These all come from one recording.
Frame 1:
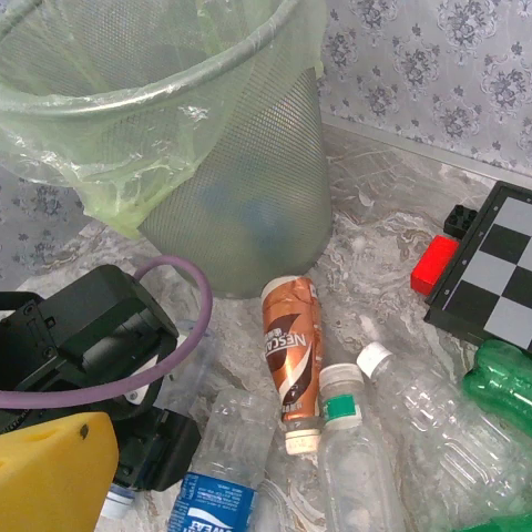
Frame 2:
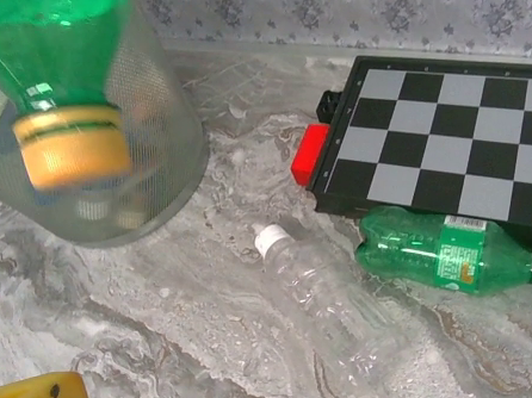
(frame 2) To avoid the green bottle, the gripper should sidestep left.
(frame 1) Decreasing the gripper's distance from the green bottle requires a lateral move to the right.
